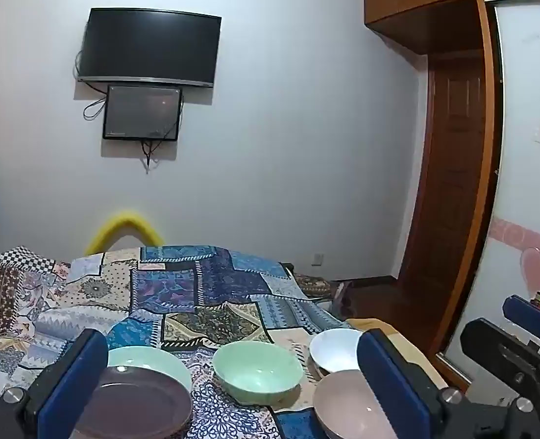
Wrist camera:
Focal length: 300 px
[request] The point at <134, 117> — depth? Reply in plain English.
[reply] Approximately 1.4 m.
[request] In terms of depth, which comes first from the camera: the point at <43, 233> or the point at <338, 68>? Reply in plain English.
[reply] The point at <43, 233> is closest.
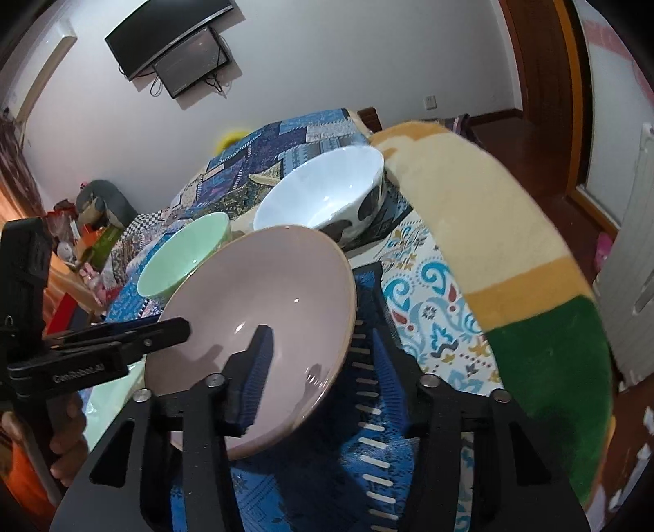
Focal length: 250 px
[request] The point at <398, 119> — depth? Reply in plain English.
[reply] Approximately 1.4 m.
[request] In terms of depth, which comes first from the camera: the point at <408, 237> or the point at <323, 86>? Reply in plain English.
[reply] The point at <408, 237> is closest.
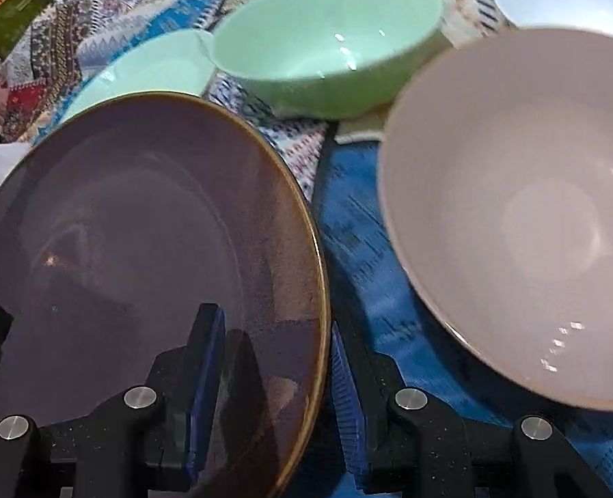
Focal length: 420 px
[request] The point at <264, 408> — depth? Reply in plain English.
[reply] Approximately 0.1 m.
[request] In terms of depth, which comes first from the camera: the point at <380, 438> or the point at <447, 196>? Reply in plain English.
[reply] The point at <380, 438> is closest.
